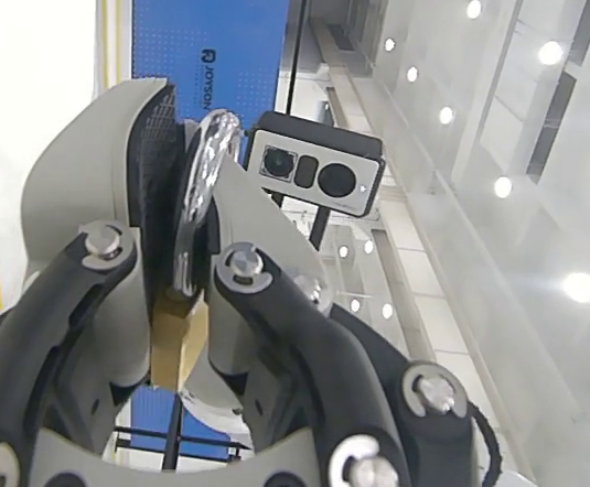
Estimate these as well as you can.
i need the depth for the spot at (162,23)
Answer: The camera is 3.078 meters from the spot at (162,23).
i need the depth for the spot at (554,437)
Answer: The camera is 8.439 meters from the spot at (554,437).
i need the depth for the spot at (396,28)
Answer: The camera is 11.416 meters from the spot at (396,28).
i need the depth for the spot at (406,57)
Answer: The camera is 11.048 meters from the spot at (406,57).
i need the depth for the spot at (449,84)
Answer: The camera is 10.120 meters from the spot at (449,84).
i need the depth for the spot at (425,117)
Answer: The camera is 10.682 meters from the spot at (425,117).
